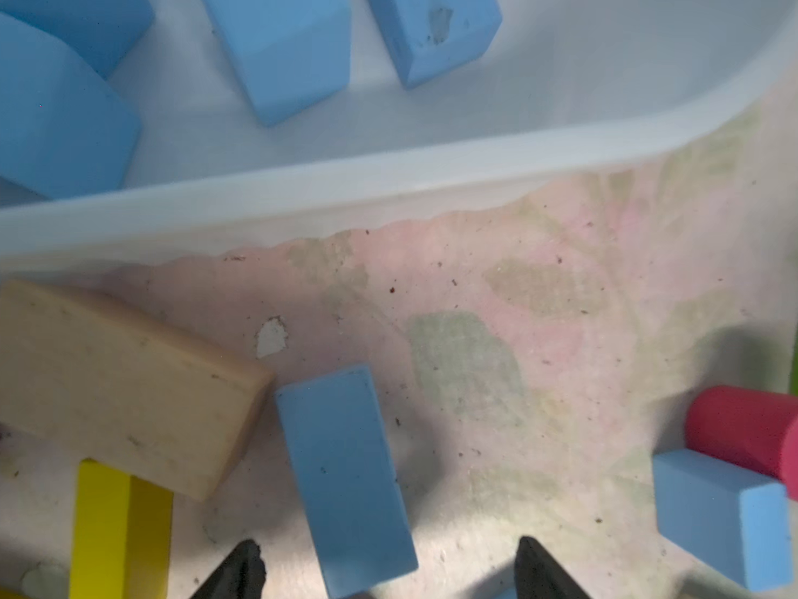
**Question:** For the next grasp on the blue block at (x=285, y=32), shift left or shift right?
**Answer:** left

**Question:** In the eye-in-hand camera, how far vertically is the blue block at (x=285, y=32) from the gripper's approach line? Round it.
**Answer:** 0.11 metres up

**Question:** camera image wise should i go up or down to be aiming at the sky-blue block at (x=331, y=421)
**Answer:** up

**Question:** Is the blue block at (x=285, y=32) still farther away than 0.02 metres along the line the tool tip is pointing? True or false?
**Answer:** true

**Question:** Along the approach direction, how far must the gripper still advance to reach the sky-blue block at (x=331, y=421)? Round it.
**Answer:** about 0.02 metres

**Question:** Relative to the TCP, is the sky-blue block at (x=331, y=421) off to the right? True or false?
**Answer:** false

